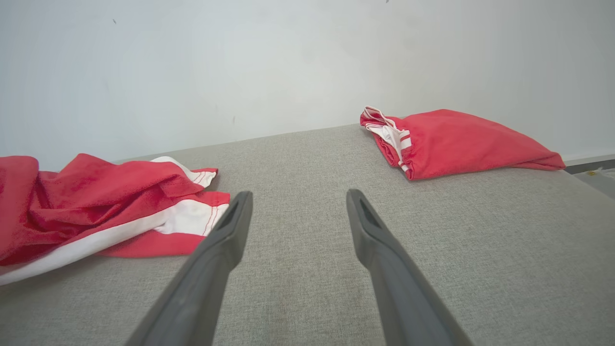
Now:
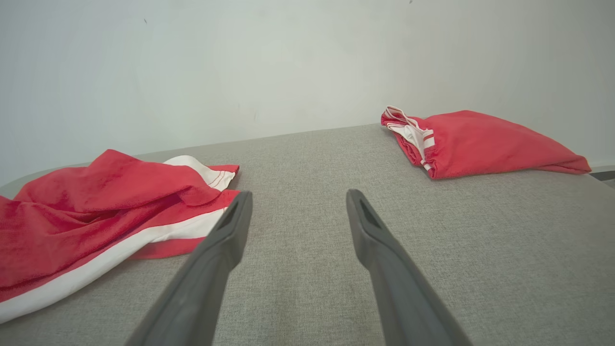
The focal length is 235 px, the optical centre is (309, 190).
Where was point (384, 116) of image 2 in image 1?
[363, 116]
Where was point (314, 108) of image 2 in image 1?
[295, 109]
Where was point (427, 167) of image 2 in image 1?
[405, 168]
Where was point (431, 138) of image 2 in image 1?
[408, 139]
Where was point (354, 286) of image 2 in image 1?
[330, 297]
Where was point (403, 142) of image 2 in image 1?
[382, 143]
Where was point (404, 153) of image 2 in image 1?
[382, 154]
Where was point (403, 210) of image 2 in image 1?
[380, 214]
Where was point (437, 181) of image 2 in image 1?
[415, 183]
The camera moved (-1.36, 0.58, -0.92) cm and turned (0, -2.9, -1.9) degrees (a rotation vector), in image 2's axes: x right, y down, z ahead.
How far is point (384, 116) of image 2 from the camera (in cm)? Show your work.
Same point in image 1: (363, 116)
Lens distortion: small
Without the rotation = (363, 116) rotated by (0, 2.9, 1.9) degrees = (378, 117)
Shift in x = 378 − 384 = -6 px, too small to triangulate
Estimated depth ≈ 42.6 cm
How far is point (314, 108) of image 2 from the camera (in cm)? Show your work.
Same point in image 1: (295, 109)
Lens distortion: small
Without the rotation = (295, 109) rotated by (0, 2.9, 1.9) degrees = (310, 109)
Shift in x = 310 − 314 = -4 px, too small to triangulate
Estimated depth ≈ 62.2 cm
